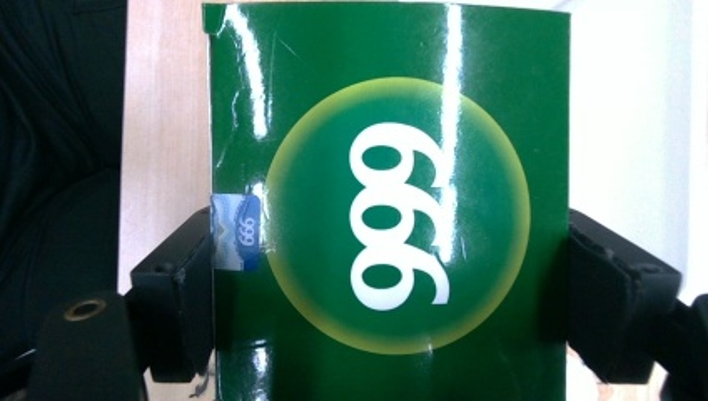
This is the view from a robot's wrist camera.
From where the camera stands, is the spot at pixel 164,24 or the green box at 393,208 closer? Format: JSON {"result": "green box at 393,208"}
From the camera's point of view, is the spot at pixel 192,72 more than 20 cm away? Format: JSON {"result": true}
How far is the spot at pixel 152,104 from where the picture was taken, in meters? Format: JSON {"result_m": 0.282}
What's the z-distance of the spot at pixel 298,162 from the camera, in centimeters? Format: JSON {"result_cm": 7.5}
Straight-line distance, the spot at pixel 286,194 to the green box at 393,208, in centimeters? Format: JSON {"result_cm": 2.2}
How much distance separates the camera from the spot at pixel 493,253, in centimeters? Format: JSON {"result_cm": 7.8}
